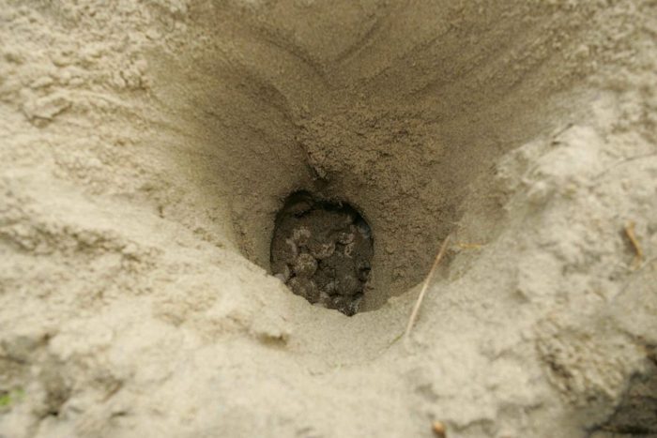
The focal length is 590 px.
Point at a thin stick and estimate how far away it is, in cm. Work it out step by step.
Position in the image: (425, 288)
Endpoints: (404, 340), (448, 235)
Apparent size = sqrt((448 - 404)^2 + (340 - 235)^2) = 114 px
Actual size ≈ 7.4 cm
Depth = focal length * actual size / apparent size = 590 * 7.4 / 114 = 38.3 cm
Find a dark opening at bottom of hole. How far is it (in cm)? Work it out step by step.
Position in the image: (322, 251)
Endpoints: (291, 194), (356, 312)
Apparent size = sqrt((356 - 291)^2 + (312 - 194)^2) = 135 px
Actual size ≈ 13.0 cm
Depth = focal length * actual size / apparent size = 590 * 13.0 / 135 = 56.8 cm
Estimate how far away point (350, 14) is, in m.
0.417
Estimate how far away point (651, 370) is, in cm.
32.5
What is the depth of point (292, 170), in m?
0.515
